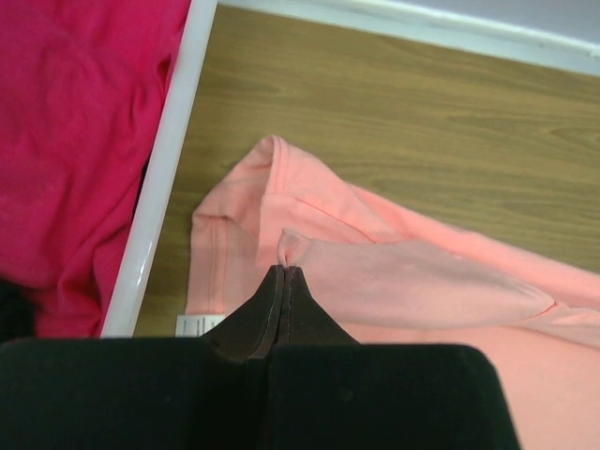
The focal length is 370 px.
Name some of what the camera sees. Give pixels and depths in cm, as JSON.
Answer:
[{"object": "magenta garment", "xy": [76, 131], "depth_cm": 18.8}]

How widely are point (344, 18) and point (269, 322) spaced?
329 mm

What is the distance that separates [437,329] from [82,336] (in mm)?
246

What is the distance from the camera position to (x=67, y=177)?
19.1 centimetres

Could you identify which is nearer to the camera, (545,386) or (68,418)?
(68,418)

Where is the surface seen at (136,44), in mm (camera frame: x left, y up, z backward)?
(98, 109, -214)

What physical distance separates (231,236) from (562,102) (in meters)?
0.33

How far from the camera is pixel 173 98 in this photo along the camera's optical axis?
0.19 meters

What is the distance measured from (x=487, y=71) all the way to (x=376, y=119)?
0.12 meters

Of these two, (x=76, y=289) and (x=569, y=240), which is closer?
(x=76, y=289)

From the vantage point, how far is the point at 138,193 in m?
0.20

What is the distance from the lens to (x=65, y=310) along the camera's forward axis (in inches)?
7.53

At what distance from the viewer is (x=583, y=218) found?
31.9 centimetres

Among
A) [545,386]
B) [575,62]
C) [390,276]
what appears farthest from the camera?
[575,62]

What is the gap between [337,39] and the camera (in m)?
0.32

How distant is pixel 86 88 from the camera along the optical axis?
0.19 m

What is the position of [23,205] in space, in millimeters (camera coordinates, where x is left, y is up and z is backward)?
(140, 12, -183)

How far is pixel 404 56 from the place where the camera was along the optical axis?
32.7 centimetres
